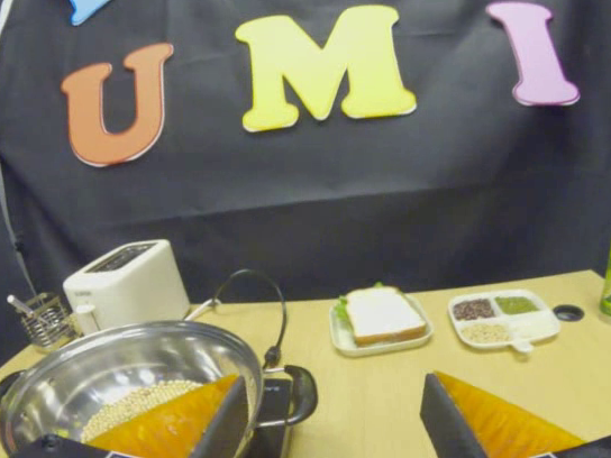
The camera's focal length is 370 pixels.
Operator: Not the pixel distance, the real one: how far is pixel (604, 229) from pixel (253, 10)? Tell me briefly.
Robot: My estimate is 1032 mm.
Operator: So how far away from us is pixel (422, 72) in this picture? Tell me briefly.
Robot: Maybe 683 mm.
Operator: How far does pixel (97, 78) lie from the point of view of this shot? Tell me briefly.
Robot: Somewhere near 687 mm.
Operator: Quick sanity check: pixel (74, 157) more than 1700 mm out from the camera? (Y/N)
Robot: N
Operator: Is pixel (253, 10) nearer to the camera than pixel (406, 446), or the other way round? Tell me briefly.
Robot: Pixel (406, 446) is closer to the camera.
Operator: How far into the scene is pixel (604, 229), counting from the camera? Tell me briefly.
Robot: Pixel (604, 229) sits about 668 mm away.
